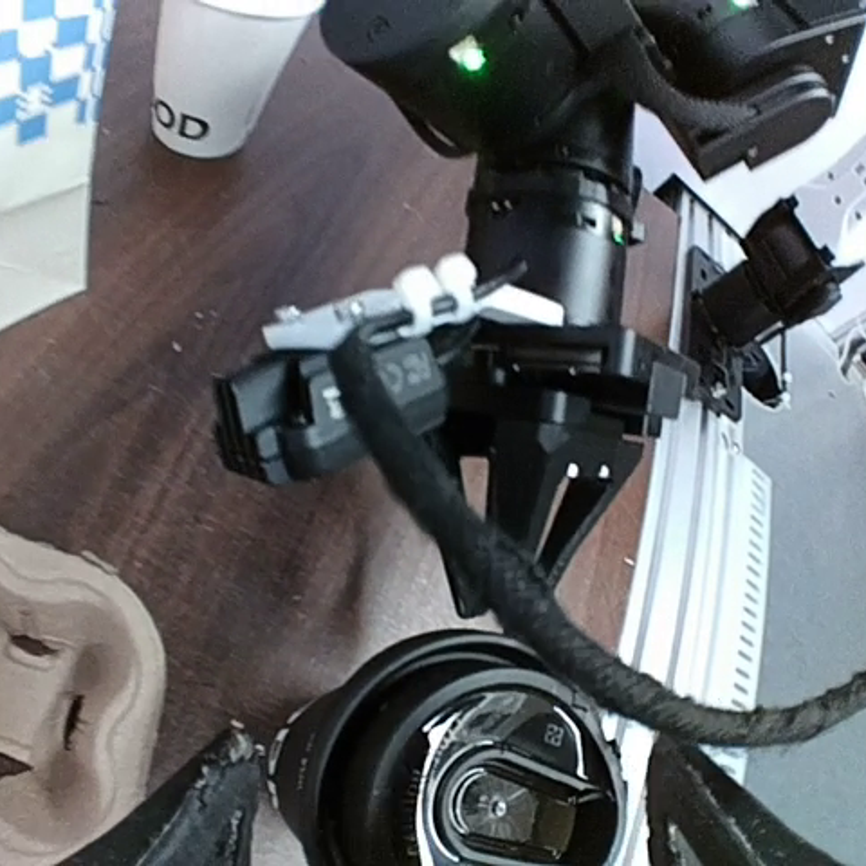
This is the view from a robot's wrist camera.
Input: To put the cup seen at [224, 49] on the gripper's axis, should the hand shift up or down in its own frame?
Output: Up.
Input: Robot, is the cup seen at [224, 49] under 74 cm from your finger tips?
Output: Yes.
